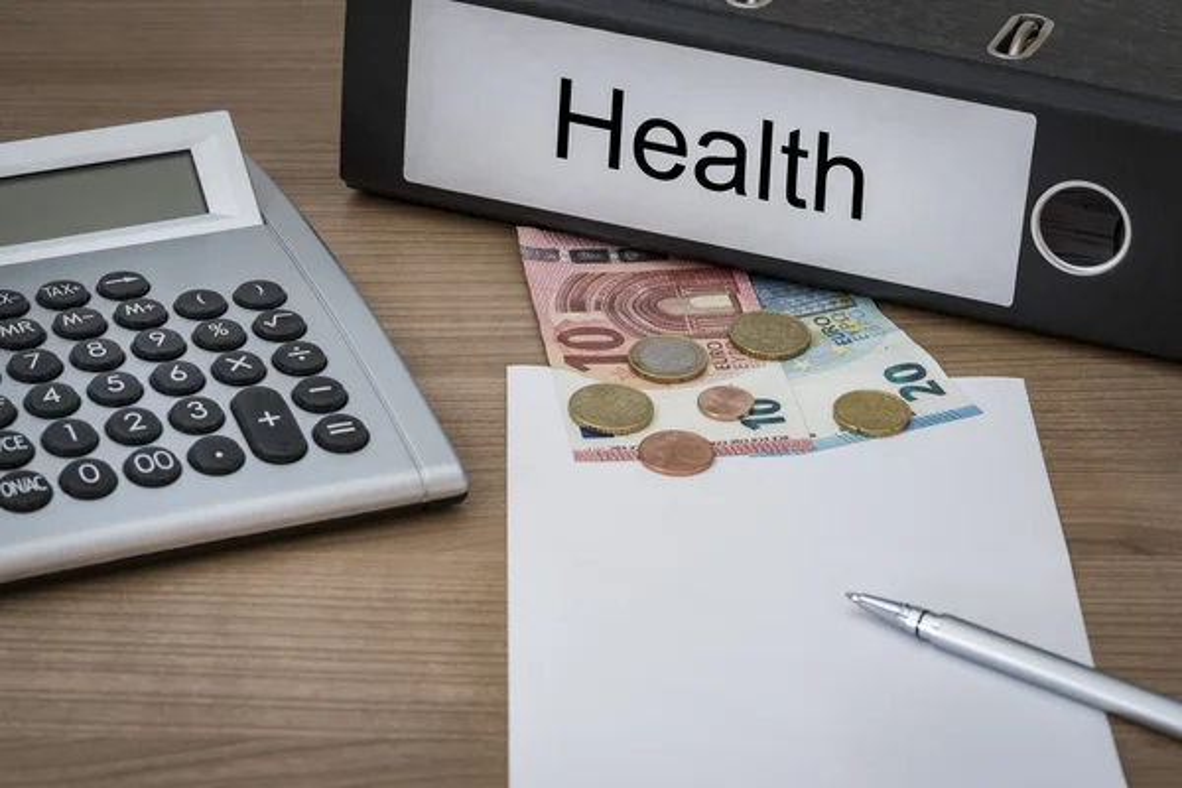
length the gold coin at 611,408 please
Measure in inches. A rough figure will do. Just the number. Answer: 1
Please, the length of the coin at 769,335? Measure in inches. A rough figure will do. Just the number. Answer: 1
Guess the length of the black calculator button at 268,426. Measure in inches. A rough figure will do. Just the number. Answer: 1
